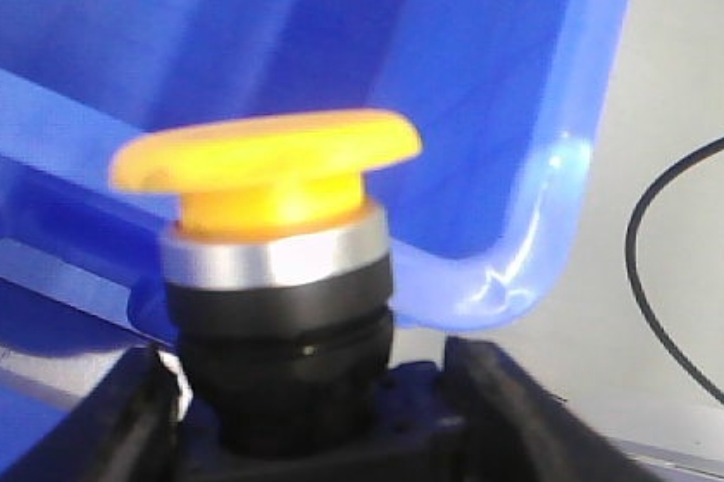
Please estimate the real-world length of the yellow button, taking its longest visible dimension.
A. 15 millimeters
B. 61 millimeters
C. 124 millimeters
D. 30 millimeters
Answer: D
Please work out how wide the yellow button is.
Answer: 15 millimeters
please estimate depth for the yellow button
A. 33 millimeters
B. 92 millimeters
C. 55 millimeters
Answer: B
